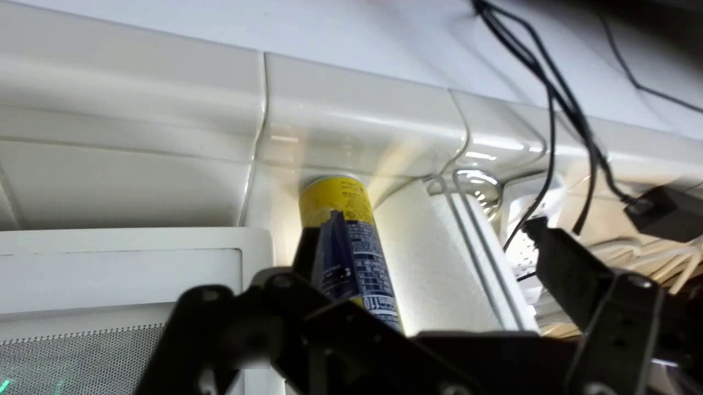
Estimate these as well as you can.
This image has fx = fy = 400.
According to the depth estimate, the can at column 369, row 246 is twenty-nine centimetres from the camera.
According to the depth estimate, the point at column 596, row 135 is thirty-seven centimetres from the camera.
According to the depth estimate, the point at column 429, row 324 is twenty-nine centimetres from the camera.
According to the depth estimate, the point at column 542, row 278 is sixteen centimetres from the camera.
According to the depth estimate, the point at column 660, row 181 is forty centimetres from the camera.
